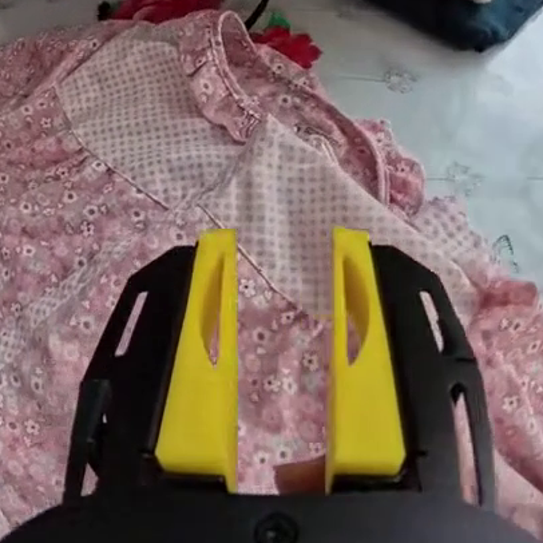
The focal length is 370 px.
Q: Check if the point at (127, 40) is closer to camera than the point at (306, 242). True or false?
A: false
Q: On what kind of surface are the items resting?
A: They are resting on a pale, light-coloured surface with small printed motifs.
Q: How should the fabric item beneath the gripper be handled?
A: It should be pinched gently at a fold or seam and lifted slowly so that the soft fabric does not snag or stretch.
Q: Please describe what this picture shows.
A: A gripper with yellow and black jaws is positioned over a pink floral garment with a checked upper section and a ruffled collar, which lies on a pale patterned surface with red and dark items near the top edge.
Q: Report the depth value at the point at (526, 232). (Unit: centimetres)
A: 28.3
